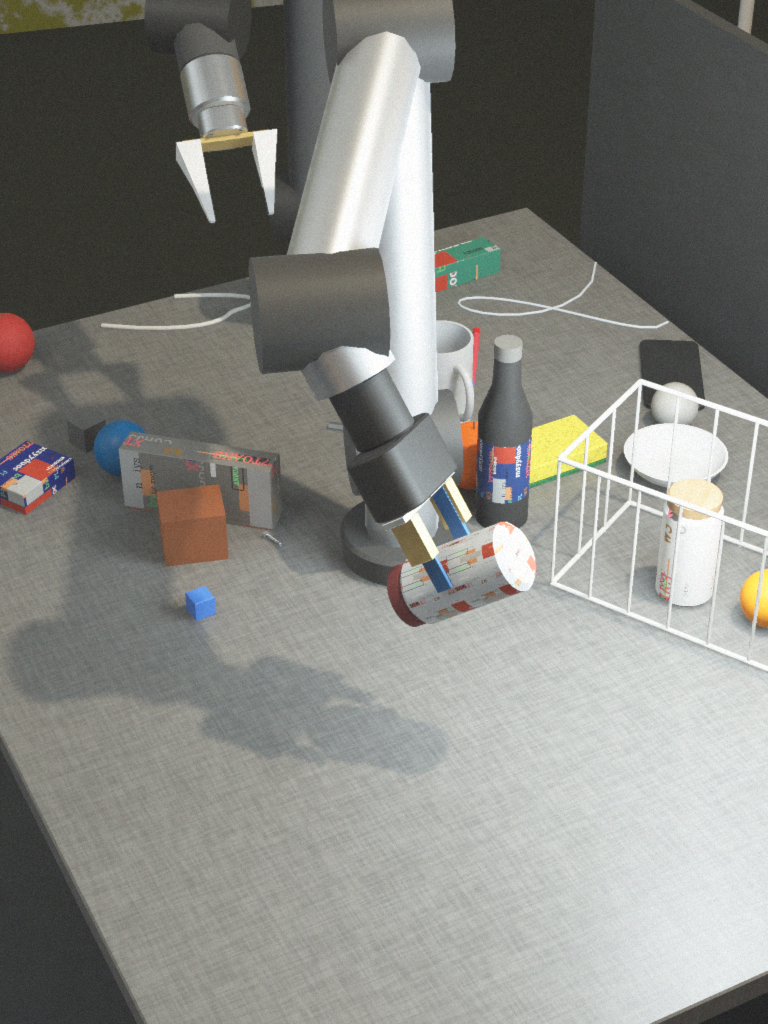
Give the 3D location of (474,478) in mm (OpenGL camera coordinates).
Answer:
(103, 38, -2099)

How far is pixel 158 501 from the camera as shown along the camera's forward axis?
2020mm

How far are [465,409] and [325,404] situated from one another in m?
0.197

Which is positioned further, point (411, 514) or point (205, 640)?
point (205, 640)

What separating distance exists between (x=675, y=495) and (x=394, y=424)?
40.5cm

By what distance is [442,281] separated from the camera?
8.217ft

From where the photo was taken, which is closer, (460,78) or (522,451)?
(522,451)

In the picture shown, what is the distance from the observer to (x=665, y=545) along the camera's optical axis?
1930 millimetres

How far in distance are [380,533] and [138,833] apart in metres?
0.456

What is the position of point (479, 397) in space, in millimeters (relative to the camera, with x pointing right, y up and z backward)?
(119, 143, -2297)

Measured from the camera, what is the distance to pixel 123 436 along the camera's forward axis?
6.958 feet

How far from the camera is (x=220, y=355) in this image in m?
2.380

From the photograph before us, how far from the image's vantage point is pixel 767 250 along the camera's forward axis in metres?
2.382

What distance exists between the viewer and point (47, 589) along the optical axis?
1.994 m

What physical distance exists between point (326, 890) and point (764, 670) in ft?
1.729

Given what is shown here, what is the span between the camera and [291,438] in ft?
7.303

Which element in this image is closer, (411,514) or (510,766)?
(411,514)
